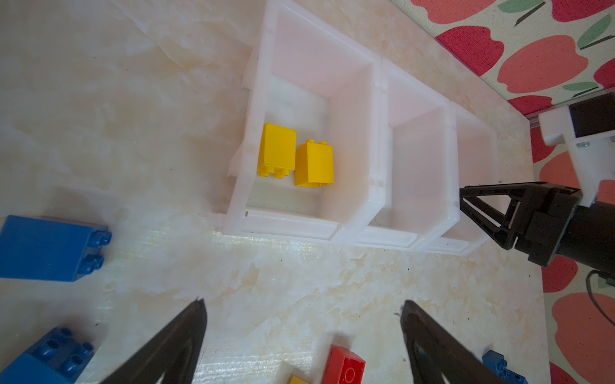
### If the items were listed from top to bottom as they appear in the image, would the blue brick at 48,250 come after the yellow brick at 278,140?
Yes.

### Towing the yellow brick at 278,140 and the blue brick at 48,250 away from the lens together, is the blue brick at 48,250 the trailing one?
Yes.

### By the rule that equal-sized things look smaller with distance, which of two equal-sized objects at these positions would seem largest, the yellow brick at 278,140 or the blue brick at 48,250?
The blue brick.

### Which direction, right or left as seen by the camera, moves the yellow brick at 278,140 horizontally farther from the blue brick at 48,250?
Right.

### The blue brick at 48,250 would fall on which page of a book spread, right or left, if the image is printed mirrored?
Right.

